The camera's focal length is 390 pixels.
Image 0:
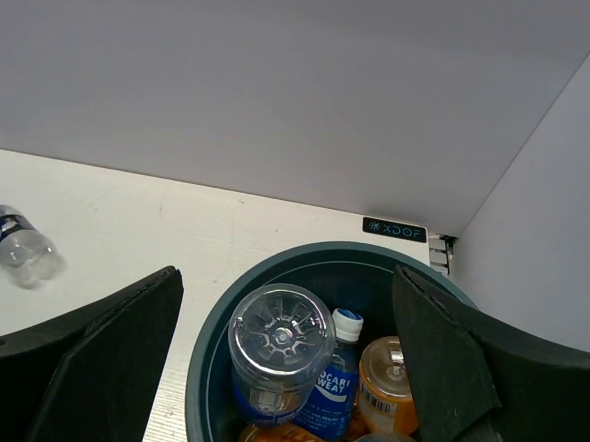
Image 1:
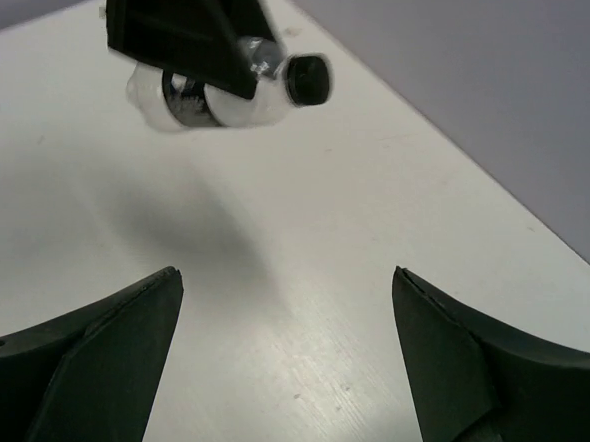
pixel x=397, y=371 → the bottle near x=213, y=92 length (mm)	354
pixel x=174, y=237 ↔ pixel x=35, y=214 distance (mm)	186
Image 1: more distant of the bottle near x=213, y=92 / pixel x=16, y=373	bottle near x=213, y=92
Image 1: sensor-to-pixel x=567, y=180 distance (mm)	484
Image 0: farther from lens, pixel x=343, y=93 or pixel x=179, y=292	pixel x=343, y=93
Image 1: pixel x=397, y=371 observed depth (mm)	436
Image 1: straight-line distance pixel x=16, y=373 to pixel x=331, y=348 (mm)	410
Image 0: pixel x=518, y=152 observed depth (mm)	543
